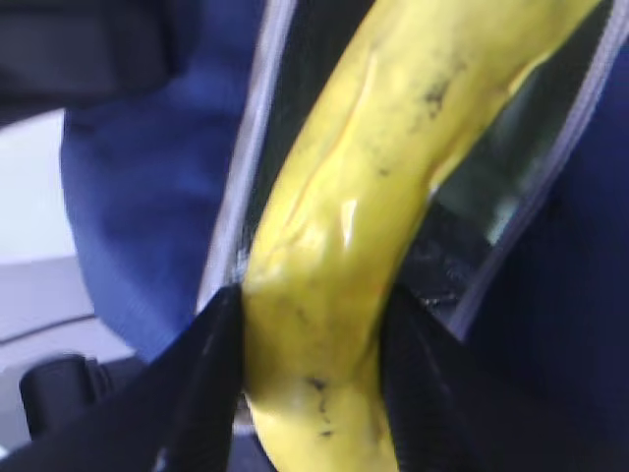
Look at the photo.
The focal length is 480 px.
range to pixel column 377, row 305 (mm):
101
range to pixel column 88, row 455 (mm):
58
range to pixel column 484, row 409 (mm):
69
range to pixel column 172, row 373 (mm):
80
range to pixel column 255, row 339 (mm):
102
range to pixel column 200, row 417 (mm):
75
